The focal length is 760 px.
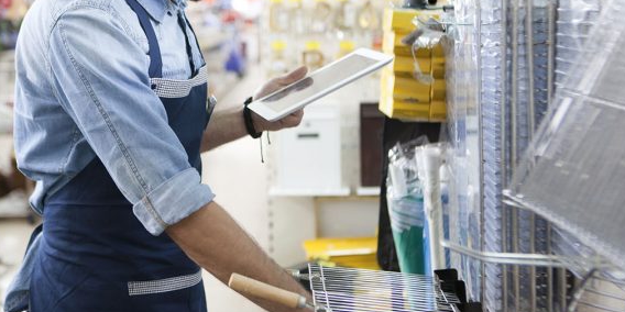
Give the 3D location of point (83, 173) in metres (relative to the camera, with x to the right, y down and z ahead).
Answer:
(-0.48, 0.04, 1.54)

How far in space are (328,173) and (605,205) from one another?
310 cm

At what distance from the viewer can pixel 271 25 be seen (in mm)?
4228

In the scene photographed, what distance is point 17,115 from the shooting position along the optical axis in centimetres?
161

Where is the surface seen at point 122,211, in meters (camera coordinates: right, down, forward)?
(-0.40, 0.12, 1.57)

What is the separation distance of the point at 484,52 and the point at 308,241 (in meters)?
2.71

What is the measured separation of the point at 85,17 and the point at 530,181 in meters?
0.81

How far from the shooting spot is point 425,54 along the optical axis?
2.11m

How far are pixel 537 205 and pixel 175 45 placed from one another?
35.6 inches

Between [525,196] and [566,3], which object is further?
[566,3]

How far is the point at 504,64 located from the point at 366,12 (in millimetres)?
2910

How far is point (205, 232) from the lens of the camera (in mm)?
1348

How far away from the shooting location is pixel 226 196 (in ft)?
22.7

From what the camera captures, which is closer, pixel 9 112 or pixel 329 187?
pixel 329 187

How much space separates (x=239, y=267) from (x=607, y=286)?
1021mm

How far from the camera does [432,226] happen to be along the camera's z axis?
1.96 meters

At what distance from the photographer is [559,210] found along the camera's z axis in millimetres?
1036

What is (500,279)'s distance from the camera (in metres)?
1.38

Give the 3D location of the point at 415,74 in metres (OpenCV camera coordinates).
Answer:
(0.29, -0.23, 2.16)

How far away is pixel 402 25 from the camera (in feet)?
7.34

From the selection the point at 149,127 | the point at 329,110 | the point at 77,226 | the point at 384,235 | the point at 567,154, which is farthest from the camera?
the point at 329,110

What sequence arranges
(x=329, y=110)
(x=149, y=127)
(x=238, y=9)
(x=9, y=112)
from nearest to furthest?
(x=149, y=127), (x=329, y=110), (x=9, y=112), (x=238, y=9)
